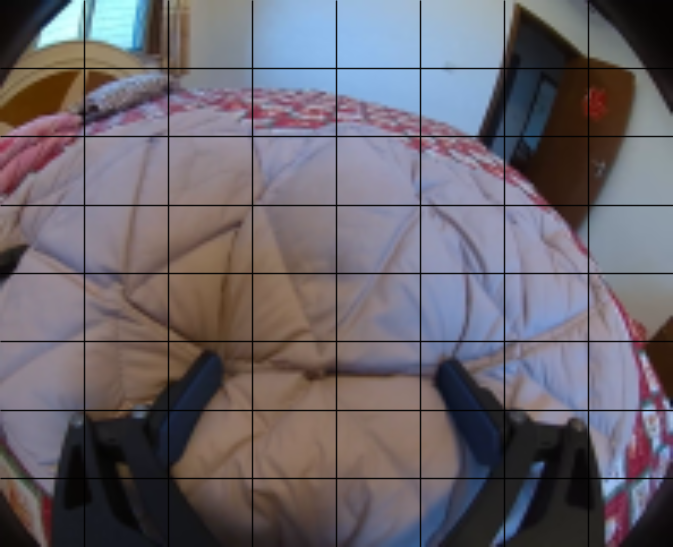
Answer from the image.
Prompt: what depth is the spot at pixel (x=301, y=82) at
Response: about 1.354 meters

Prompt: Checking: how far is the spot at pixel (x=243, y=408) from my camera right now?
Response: about 0.083 meters

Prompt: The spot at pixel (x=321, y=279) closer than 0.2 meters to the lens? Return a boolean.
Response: true

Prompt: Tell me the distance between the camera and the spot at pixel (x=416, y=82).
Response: about 1.309 meters

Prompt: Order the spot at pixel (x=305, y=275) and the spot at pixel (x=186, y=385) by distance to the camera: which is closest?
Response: the spot at pixel (x=186, y=385)

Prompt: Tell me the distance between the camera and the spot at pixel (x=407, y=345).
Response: about 0.100 meters

